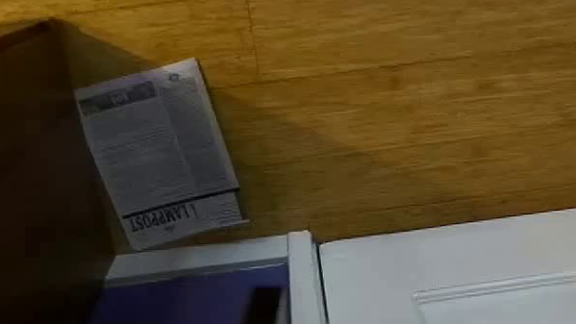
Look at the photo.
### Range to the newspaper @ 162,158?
44.6 in

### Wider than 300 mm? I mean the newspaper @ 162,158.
no

